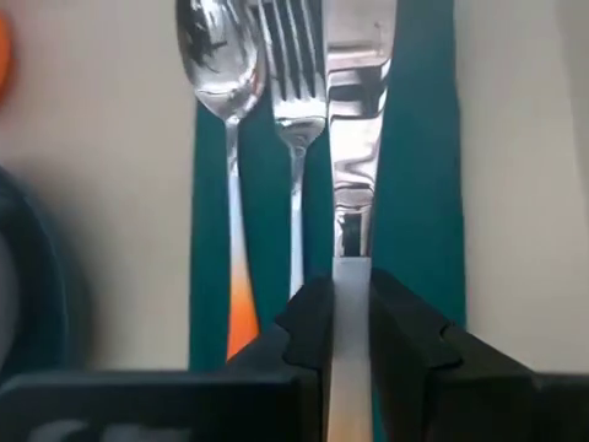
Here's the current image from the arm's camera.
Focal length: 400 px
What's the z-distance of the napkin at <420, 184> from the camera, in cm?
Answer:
16.1 cm
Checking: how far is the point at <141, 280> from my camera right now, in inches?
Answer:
8.3 in
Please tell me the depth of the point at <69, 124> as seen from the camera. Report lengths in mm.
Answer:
232 mm
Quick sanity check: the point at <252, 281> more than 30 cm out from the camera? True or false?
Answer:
False
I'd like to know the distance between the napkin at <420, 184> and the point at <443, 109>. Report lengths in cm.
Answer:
3.2 cm
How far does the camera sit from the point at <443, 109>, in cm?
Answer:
15.8 cm
